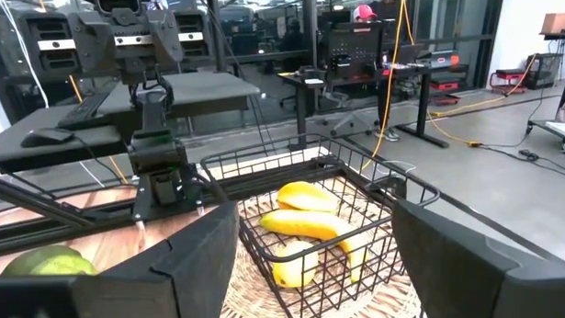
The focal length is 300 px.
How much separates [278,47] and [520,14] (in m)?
3.424

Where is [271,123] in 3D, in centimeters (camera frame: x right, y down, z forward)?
(-13.1, -43.7, 369.8)

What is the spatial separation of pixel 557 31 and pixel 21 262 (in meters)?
4.015

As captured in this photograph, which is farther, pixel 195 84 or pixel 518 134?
pixel 518 134

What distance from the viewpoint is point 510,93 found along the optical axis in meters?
4.284

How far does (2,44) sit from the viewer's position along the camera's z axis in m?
2.749

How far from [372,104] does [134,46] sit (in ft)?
11.847

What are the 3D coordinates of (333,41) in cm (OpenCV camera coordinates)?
(37.3, -84.5, 214.1)

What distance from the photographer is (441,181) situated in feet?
7.490

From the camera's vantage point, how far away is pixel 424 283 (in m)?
0.084

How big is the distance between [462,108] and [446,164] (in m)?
1.771

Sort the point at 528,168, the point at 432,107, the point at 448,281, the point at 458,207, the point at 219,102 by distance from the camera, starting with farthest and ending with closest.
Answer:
the point at 432,107 → the point at 528,168 → the point at 458,207 → the point at 219,102 → the point at 448,281

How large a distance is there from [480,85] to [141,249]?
542.6 centimetres

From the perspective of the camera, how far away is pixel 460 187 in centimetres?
218.0

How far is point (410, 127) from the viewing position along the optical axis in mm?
3325

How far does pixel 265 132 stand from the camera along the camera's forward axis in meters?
3.461

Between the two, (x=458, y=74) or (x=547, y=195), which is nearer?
(x=547, y=195)

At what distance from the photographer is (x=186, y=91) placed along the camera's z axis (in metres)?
0.999

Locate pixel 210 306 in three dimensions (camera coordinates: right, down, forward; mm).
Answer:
(-19, 39, 79)

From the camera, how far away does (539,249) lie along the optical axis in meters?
1.552

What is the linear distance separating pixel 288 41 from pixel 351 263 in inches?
139.52

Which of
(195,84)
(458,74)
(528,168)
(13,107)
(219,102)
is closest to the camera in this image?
(219,102)

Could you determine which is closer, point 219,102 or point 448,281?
point 448,281
